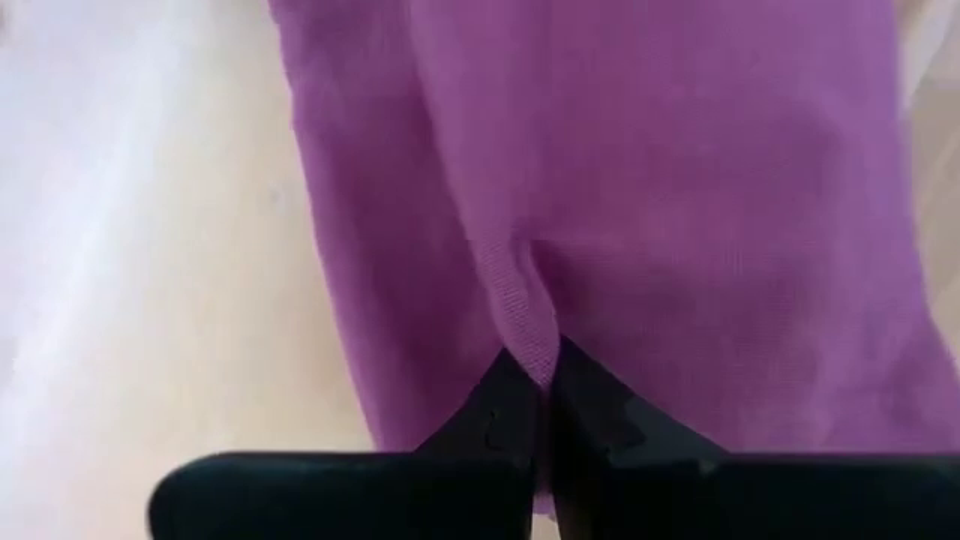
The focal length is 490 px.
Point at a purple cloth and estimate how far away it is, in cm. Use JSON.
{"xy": [605, 170], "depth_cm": 11.6}
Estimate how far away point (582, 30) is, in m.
0.113
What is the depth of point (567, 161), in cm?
11.6
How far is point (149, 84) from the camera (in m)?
0.122
